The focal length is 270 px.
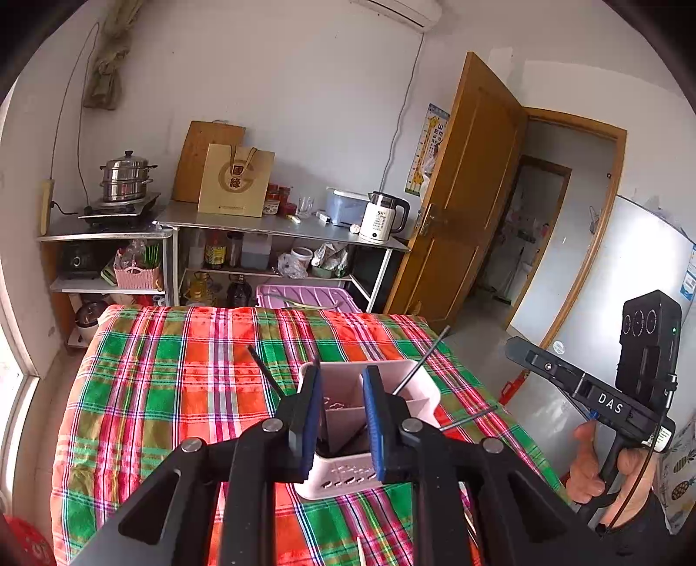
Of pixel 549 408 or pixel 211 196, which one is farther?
pixel 211 196

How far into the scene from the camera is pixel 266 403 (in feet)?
1.174

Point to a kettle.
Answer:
(385, 216)

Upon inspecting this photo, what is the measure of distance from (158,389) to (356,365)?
0.293 metres

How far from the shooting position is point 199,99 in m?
0.922

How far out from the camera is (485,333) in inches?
98.28

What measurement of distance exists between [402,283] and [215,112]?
1.425 meters

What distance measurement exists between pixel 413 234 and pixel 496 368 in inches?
57.49

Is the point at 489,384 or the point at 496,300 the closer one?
the point at 489,384

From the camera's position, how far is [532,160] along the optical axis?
2226 mm

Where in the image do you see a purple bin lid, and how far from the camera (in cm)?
[305, 296], 145.8 cm

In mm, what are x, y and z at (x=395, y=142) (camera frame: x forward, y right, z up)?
(1463, 324, 1039)

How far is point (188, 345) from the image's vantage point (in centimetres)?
40.6

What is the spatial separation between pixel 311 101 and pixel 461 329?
2273 mm

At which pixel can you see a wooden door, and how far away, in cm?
[470,196], 138.9 cm

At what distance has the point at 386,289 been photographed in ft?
5.044

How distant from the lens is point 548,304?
2.240 m

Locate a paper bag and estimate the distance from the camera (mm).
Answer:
(237, 181), 1039 mm

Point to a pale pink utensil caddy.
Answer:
[405, 390]

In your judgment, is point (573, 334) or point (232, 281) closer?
point (573, 334)

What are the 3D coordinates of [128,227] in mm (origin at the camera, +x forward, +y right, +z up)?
(773, -863, 306)

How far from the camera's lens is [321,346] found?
51.6cm

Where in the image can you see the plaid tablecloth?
[174, 392]
